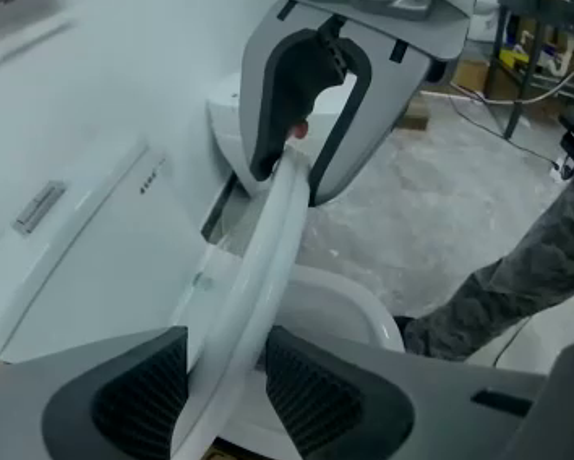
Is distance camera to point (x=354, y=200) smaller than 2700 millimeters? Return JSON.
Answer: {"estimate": true}
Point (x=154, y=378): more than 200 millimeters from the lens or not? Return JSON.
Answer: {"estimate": false}
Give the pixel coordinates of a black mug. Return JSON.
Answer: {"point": null}
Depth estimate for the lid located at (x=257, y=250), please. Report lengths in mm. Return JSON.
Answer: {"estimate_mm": 121}
